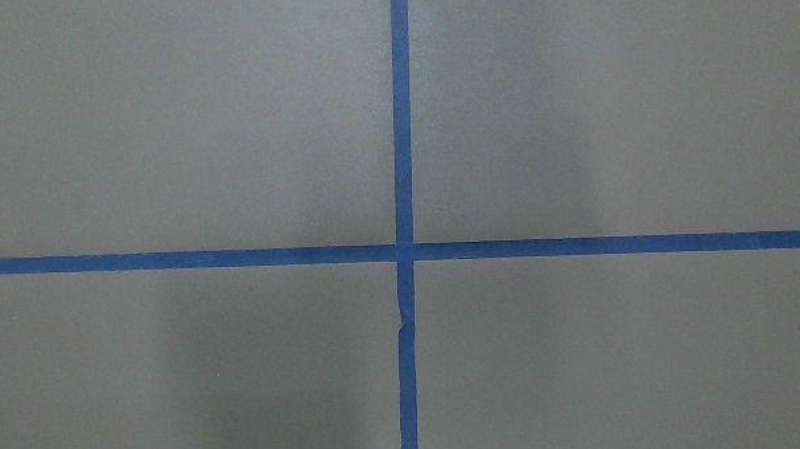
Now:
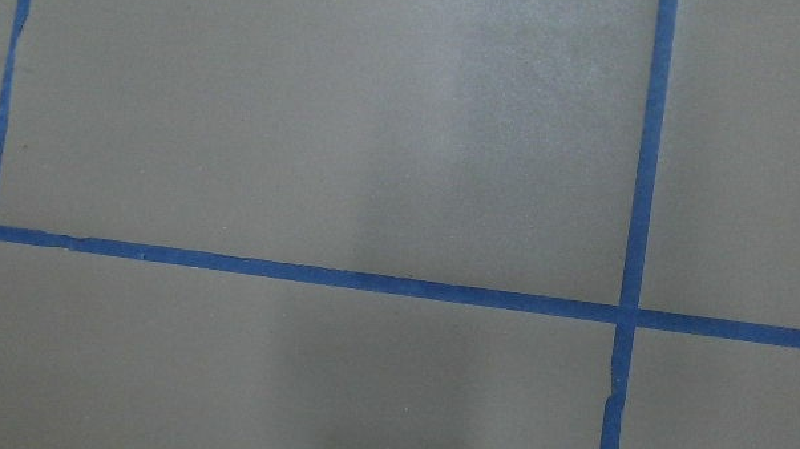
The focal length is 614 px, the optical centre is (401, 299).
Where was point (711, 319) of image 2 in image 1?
[479, 243]
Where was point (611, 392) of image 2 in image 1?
[402, 324]
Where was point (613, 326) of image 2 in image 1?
[394, 263]
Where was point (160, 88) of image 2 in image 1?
out of view
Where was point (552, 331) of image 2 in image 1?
[341, 277]
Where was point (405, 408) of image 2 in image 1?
[217, 373]
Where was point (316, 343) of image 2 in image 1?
[123, 326]
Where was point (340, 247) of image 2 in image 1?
[132, 230]
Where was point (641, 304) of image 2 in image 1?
[415, 239]
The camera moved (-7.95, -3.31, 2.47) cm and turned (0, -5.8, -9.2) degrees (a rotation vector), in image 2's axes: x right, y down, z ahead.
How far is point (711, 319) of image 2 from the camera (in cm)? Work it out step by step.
Match in image 1: (479, 243)
Lens distortion: small
With the camera's turn undone = (479, 243) rotated by (0, 5.8, 9.2) degrees = (551, 260)
Shift in x = 551 − 711 = -160 px
Pixels from centre = 551 − 401 = 150 px
Depth = (focal length × move right − pixels from centre × move ahead) ÷ shift = (614 × (-7.95) − 150 × 2.47) ÷ (-160) = (-4881.3 − 370.5) ÷ (-160) = -5251.8 ÷ (-160) = 32.8 cm
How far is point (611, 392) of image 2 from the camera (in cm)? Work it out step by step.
Match in image 1: (402, 324)
Lens distortion: small
With the camera's turn undone = (402, 324) rotated by (0, 5.8, 9.2) degrees = (460, 329)
Shift in x = 460 − 611 = -151 px
Pixels from centre = 460 − 401 = 59 px
Depth = (focal length × move right − pixels from centre × move ahead) ÷ shift = (614 × (-7.95) − 59 × 2.47) ÷ (-151) = (-4881.3 − 145.73) ÷ (-151) = -5027.03 ÷ (-151) = 33.3 cm
